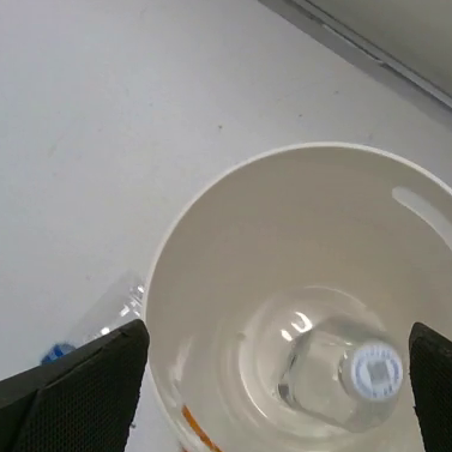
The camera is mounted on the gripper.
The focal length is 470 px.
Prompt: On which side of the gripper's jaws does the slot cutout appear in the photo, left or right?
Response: right

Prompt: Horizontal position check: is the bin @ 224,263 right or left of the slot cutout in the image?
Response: left

